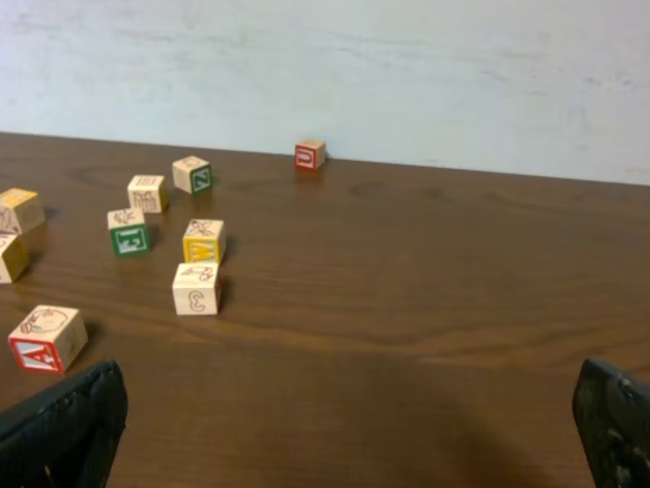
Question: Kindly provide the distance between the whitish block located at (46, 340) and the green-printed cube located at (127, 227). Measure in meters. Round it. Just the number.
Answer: 0.14

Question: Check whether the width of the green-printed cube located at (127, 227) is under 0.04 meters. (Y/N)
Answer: Y.

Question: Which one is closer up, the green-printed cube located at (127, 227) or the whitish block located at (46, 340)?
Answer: whitish block

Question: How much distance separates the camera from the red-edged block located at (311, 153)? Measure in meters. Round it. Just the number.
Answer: 0.56

